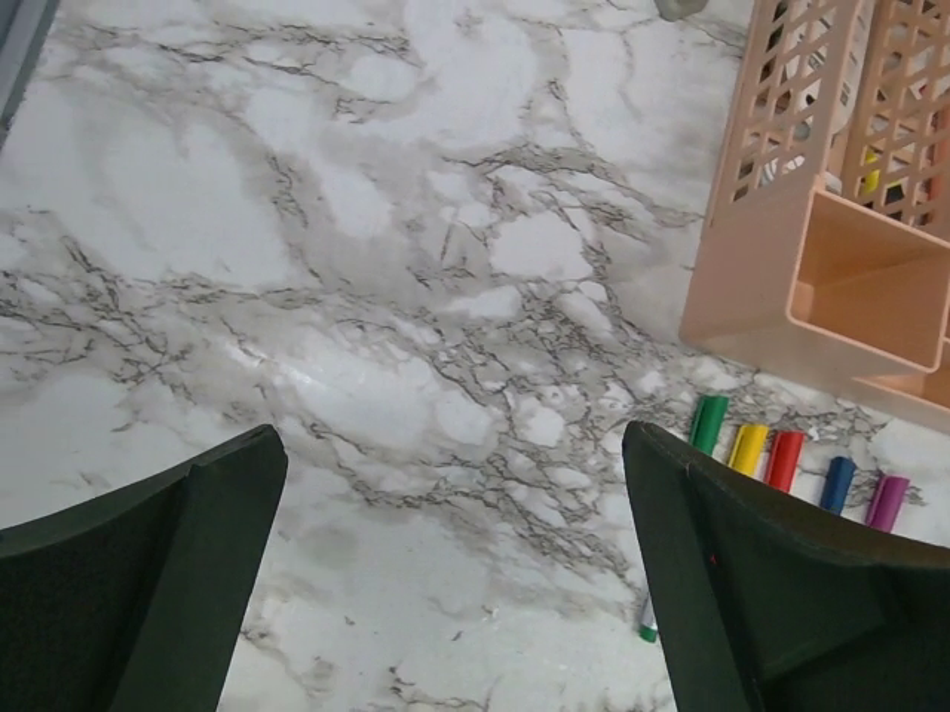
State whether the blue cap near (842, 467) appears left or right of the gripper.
Right.

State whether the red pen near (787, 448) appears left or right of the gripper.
Right.

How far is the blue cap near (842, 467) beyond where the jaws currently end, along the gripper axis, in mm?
Around 89 mm.

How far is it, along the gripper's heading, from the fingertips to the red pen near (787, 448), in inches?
Around 3.7 in.

